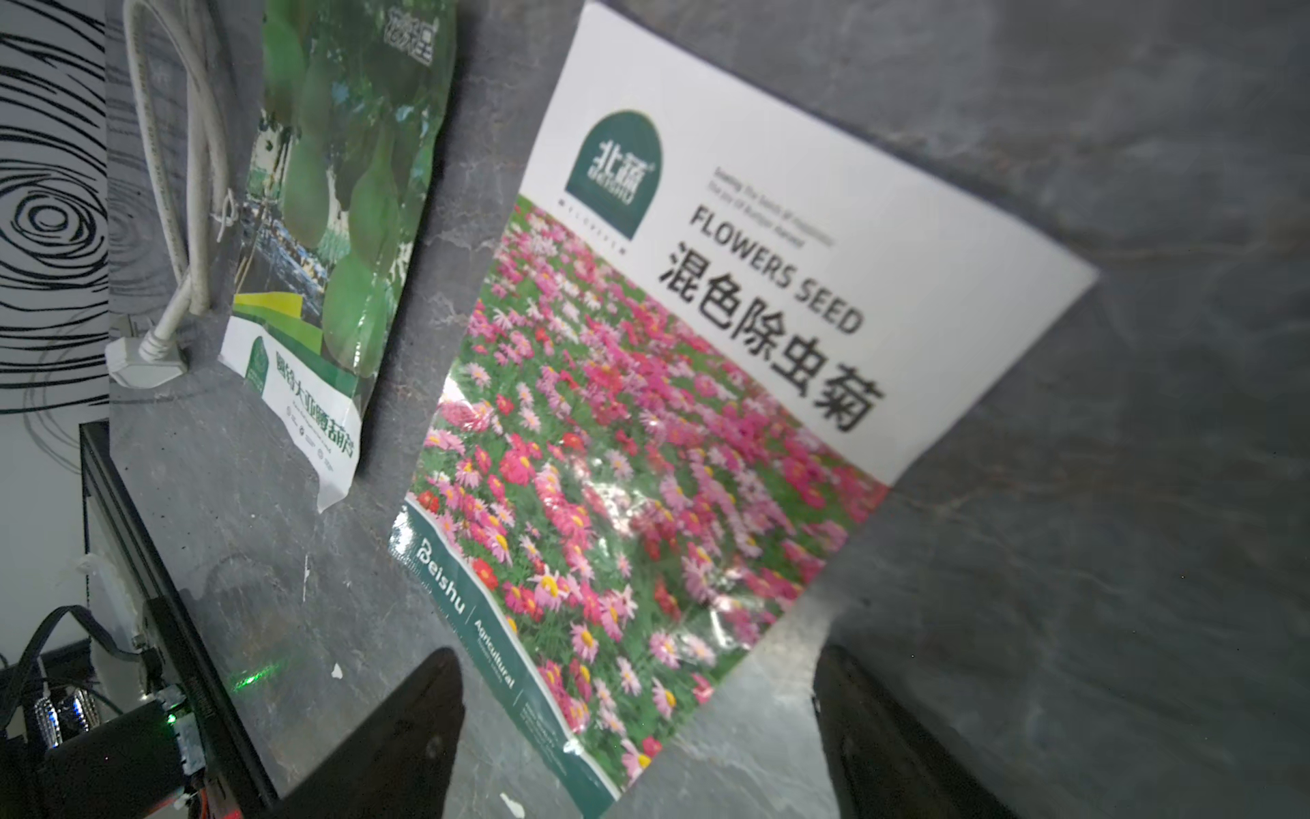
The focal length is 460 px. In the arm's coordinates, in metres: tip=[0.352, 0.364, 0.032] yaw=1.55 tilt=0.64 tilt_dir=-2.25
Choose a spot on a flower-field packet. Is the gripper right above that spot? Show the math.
Flower-field packet: at (639, 424)
Where the gripper would land: (680, 629)
Gap right in the picture ≈ -0.012 m
Gap up in the picture ≈ 0.046 m
Picture right, in the arm's axes = (cos(yaw), sin(yaw)) = (cos(1.55), sin(1.55)) = (0.021, 1.000)
Picture up, in the arm's axes = (-sin(yaw), cos(yaw)) = (-1.000, 0.021)
Move = gap right × picture right + gap up × picture up = -0.012 × (0.021, 1.000) + 0.046 × (-1.000, 0.021) = (-0.046, -0.011) m
New position = tip + move = (0.352, 0.364) + (-0.046, -0.011) = (0.306, 0.353) m
Length of the move = √((-0.046)² + (-0.011)²) = 0.047 m
Lined up (within 0.02 m)? 0.047 ≥ 0.02, so no
